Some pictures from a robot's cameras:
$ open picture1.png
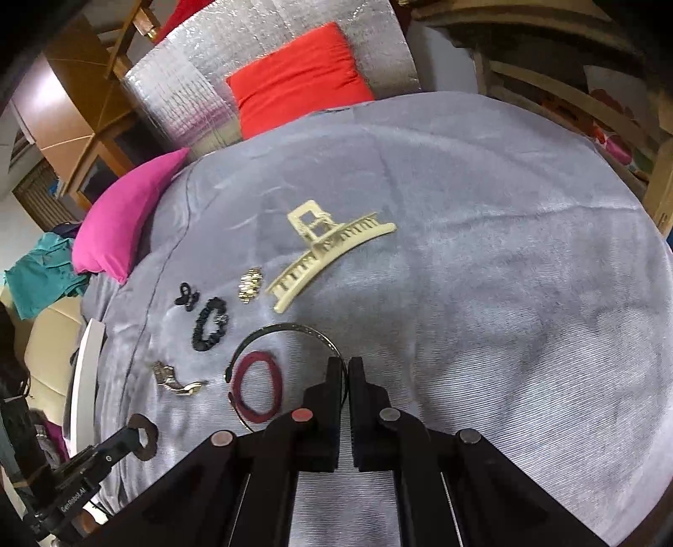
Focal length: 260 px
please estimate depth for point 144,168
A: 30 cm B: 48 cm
B
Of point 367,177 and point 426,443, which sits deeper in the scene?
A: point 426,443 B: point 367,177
B
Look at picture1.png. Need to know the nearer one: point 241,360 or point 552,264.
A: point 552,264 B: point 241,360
A
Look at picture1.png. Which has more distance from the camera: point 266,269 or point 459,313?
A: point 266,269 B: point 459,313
A
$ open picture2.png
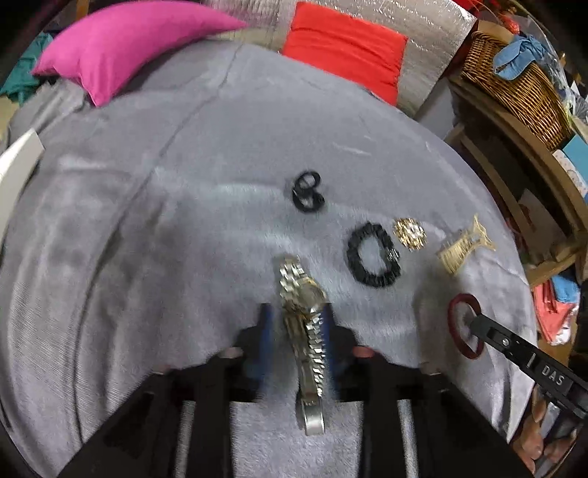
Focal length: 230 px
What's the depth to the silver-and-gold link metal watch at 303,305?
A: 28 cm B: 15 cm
B
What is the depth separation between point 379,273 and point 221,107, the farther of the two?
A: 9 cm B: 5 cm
A
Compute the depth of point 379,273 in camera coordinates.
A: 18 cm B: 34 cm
A
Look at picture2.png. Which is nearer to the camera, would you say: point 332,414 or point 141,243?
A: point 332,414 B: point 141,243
A
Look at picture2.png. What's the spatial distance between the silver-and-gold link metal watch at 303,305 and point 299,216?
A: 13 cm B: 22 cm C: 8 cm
C
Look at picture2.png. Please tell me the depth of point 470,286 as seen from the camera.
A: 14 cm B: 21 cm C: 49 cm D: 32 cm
B
